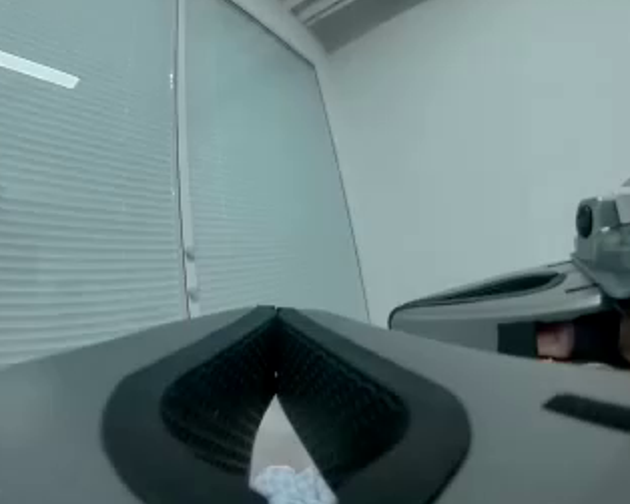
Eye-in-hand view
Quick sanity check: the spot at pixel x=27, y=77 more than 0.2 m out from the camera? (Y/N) Y
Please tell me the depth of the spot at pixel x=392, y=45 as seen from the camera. about 1.59 m
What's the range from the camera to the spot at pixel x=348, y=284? about 1.49 m
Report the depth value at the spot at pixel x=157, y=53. about 0.73 m
